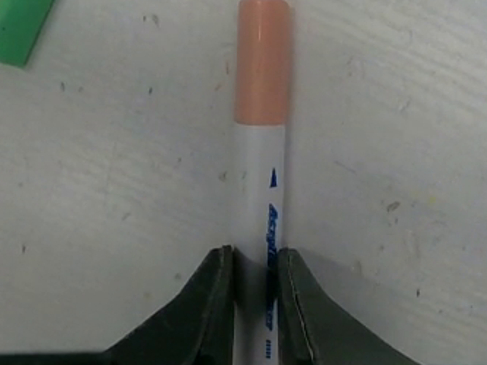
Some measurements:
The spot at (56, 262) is 0 millimetres above the work surface.
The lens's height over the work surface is 147 millimetres.
